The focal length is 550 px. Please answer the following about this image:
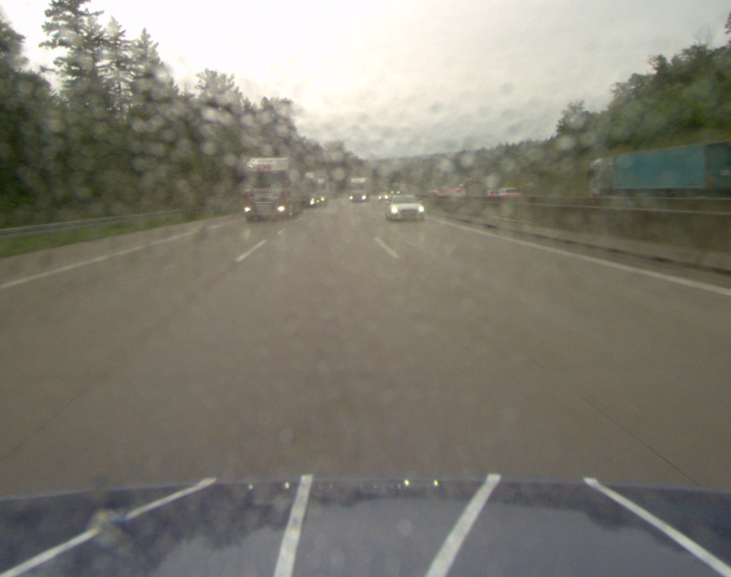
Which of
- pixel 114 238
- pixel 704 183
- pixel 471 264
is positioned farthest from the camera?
pixel 704 183

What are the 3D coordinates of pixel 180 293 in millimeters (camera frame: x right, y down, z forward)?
(-3249, 69, 9360)

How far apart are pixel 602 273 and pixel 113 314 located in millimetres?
8919

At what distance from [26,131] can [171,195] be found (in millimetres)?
22108

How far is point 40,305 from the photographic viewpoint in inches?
338

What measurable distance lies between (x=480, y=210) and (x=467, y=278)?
1557cm

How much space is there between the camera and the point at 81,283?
10588 millimetres

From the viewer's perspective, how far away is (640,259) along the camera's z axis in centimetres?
1253

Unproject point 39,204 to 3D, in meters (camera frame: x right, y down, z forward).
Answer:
(-15.72, -3.96, 24.54)

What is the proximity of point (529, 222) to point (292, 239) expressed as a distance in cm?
818

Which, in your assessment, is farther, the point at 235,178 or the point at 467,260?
the point at 235,178

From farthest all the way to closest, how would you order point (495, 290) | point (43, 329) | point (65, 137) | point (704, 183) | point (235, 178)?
point (235, 178) > point (704, 183) > point (65, 137) > point (495, 290) > point (43, 329)

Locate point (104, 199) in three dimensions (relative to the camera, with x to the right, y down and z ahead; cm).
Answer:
(-1636, -545, 3223)

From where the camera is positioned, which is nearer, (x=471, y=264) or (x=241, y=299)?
(x=241, y=299)

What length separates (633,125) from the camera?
77873 mm

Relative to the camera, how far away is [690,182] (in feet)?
102

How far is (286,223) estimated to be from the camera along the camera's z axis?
95.9ft

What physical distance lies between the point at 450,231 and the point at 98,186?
68.8ft

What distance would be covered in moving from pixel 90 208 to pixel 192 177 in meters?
25.5

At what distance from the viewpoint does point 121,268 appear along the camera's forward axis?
12.6m

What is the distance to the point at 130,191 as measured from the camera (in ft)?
124

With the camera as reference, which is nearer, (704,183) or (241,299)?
(241,299)

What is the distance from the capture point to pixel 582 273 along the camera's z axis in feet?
36.7
